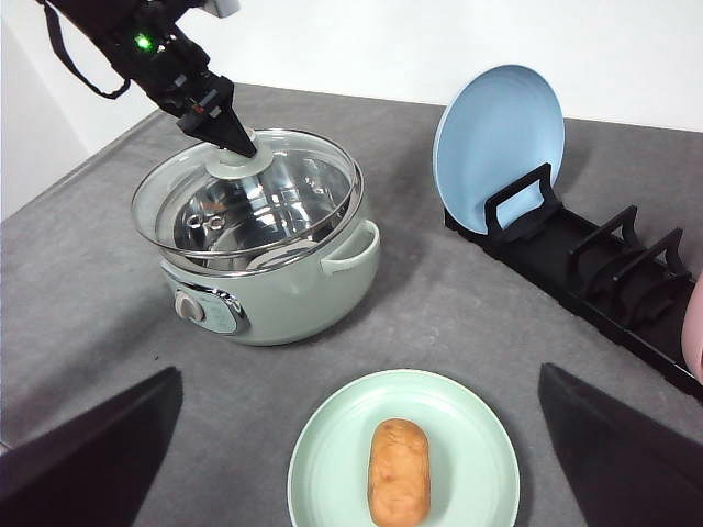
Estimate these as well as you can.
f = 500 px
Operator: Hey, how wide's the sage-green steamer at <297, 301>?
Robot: 22.0 cm
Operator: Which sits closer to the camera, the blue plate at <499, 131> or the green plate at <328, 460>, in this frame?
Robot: the green plate
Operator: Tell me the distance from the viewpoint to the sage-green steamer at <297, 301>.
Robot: 51.0 cm
